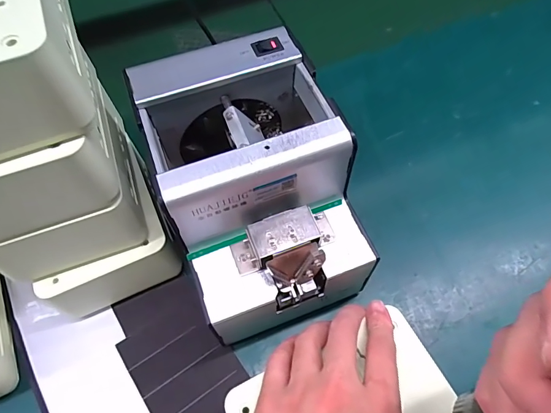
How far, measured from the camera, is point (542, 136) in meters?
0.425

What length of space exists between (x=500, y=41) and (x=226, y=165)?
442mm

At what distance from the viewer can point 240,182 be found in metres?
0.244

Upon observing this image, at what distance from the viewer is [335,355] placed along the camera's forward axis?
23.5cm

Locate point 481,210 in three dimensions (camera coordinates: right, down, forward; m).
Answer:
(0.199, 0.004, 0.385)

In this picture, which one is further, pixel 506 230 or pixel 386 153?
pixel 386 153

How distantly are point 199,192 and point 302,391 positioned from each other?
0.417 feet

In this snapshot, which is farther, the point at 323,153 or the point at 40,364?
the point at 40,364

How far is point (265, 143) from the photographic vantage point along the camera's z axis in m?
0.249

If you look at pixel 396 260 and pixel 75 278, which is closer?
pixel 75 278

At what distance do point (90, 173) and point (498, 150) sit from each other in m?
0.390

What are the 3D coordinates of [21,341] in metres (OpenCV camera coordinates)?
(-0.212, 0.112, 0.333)

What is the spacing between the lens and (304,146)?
0.810ft

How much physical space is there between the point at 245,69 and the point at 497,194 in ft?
0.911

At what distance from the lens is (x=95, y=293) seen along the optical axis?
1.066 feet

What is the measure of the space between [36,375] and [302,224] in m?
0.242

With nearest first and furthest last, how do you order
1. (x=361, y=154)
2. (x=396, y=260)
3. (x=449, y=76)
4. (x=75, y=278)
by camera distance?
(x=75, y=278) < (x=396, y=260) < (x=361, y=154) < (x=449, y=76)

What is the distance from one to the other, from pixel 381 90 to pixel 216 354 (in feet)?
1.118

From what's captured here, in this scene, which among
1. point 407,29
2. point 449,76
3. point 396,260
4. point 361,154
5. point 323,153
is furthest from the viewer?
point 407,29

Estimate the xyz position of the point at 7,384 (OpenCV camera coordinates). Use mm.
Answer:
(-205, 136, 304)

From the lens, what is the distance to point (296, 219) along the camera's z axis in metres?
0.271

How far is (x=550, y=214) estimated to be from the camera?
15.15 inches

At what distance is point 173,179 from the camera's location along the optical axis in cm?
23.7
